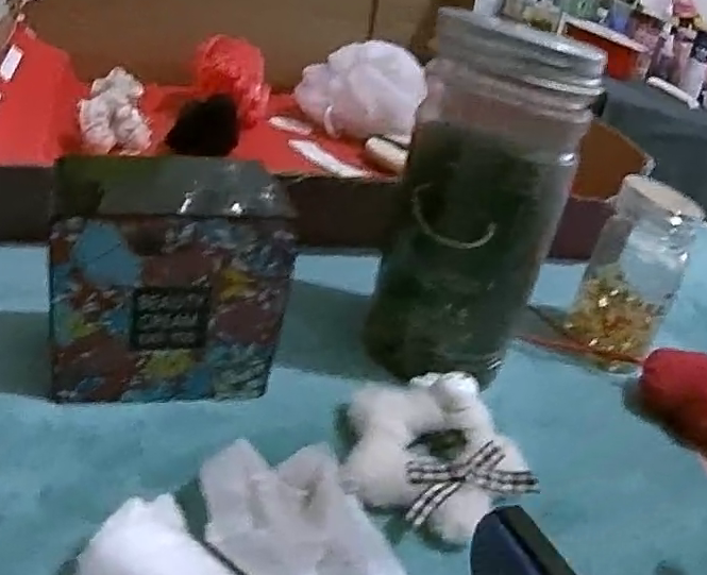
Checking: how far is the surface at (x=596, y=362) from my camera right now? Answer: 0.277 m.
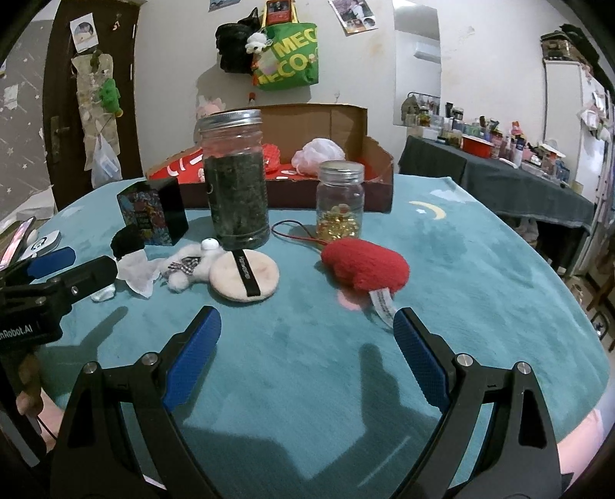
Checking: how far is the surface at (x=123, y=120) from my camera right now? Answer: 1.081 m.
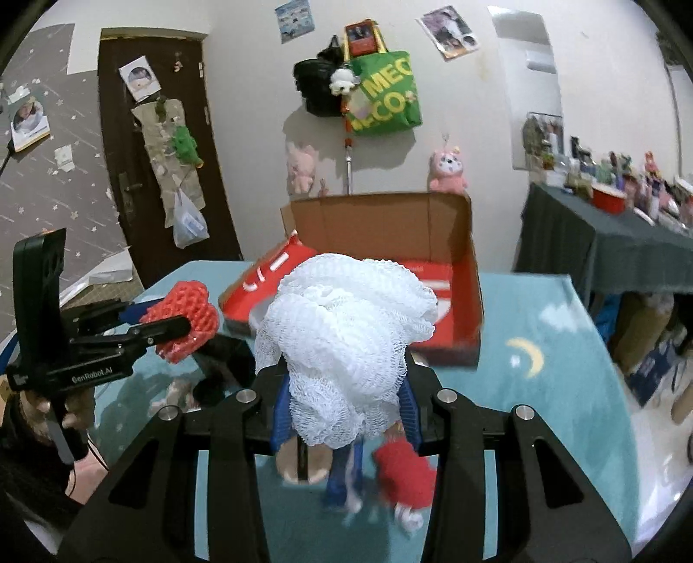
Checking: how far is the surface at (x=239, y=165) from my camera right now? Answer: 1.514 m.
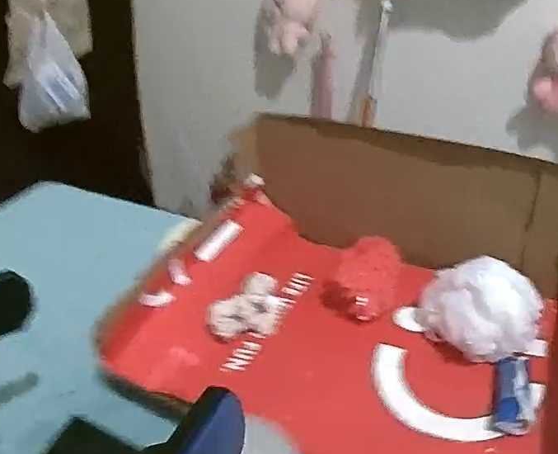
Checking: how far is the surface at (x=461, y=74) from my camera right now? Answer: 1.187 m.
